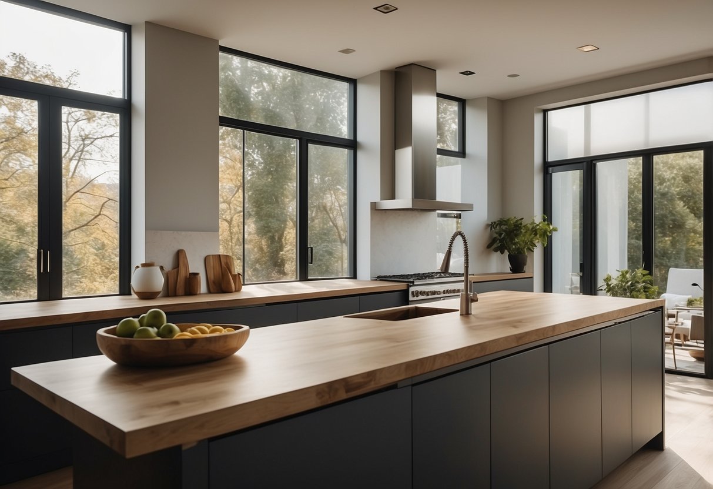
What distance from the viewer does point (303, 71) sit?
16.9ft

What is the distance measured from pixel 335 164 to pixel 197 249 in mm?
1846

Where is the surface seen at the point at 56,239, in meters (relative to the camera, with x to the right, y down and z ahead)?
(-1.98, -0.03, 3.64)

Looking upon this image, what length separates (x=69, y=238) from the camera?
12.2 ft

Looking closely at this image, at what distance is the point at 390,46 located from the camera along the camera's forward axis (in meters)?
4.61

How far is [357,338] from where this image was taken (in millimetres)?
2006

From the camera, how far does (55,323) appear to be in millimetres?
2867

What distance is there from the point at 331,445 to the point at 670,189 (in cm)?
507

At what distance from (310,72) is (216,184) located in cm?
162

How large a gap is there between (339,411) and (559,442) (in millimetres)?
1400

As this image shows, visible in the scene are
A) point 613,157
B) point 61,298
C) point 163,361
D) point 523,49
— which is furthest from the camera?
point 613,157

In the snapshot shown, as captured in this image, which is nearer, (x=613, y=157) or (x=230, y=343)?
(x=230, y=343)

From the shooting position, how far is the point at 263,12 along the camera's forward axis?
3.82 meters

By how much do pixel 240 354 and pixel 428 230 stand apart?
4.39 meters

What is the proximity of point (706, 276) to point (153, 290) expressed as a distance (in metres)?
4.77

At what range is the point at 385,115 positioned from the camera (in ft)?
17.6

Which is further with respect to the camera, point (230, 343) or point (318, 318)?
point (318, 318)

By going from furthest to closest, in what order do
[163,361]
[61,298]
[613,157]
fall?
1. [613,157]
2. [61,298]
3. [163,361]

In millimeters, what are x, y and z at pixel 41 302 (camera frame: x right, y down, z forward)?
(-1972, 366, 3439)

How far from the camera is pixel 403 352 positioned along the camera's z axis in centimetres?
174

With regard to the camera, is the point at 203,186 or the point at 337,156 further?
the point at 337,156

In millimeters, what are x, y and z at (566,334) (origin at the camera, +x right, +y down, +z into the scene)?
(957, 409, 2506)

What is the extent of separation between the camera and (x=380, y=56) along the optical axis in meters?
4.86
